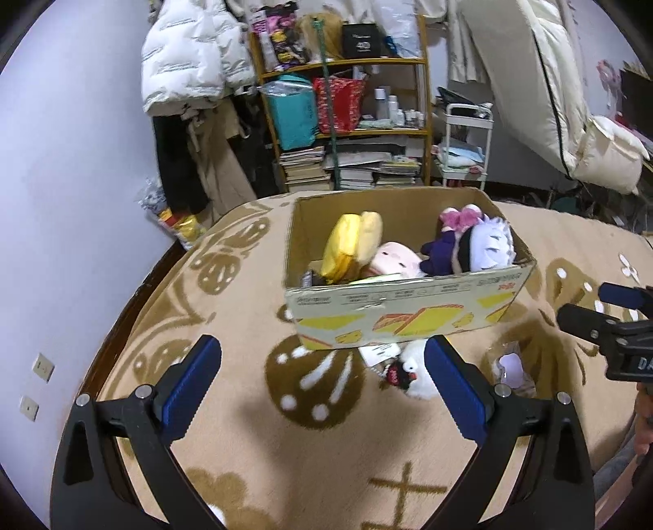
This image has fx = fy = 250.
**Depth to the white cart at (465, 143), please.**
Roughly 89.5 cm.

**Estimate how far from the lens the cardboard box at (407, 313) is.**
Roughly 21.9 cm.

**If you measured from the camera, would the point at (225, 294) or the yellow plush at (347, 245) be closer?**
The yellow plush at (347, 245).

**Report the depth value at the white-haired plush at (485, 249).**
Roughly 19.5 cm.

**As seen in the photo, which lies farther from the camera: the paper slip at (379, 352) or the shelf at (381, 132)?**
The shelf.

**The pink-faced plush at (393, 260) is how far from the cardboard box at (407, 313)?**
Roughly 7.6 cm.

